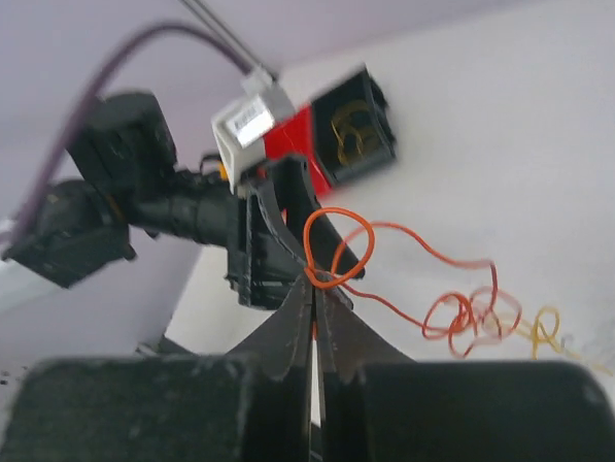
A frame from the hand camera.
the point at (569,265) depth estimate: 428 mm.
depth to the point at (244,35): 971 mm.
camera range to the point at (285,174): 349 mm.
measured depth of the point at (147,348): 855 mm.
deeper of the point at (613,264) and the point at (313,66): The point at (313,66).
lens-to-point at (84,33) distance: 762 mm.
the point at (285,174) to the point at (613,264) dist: 349 mm.
